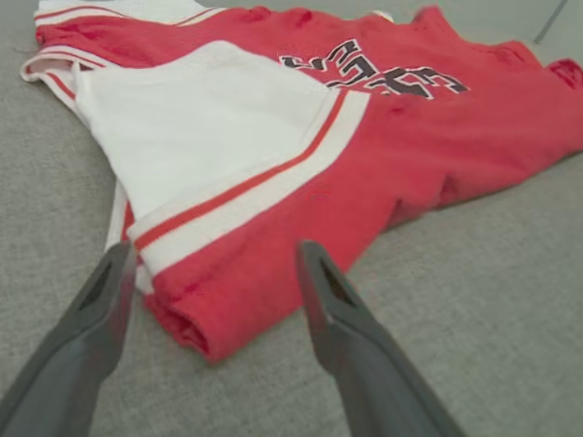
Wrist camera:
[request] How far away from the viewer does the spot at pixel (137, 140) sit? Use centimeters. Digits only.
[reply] 15.6
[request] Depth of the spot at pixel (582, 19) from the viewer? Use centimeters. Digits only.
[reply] 111.9
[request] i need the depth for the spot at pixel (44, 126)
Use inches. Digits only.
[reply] 6.3
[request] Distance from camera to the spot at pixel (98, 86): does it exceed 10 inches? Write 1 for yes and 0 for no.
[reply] 0
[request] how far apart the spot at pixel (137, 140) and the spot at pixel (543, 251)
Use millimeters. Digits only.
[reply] 190
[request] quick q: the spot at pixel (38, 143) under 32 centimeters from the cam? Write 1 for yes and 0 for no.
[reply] 1
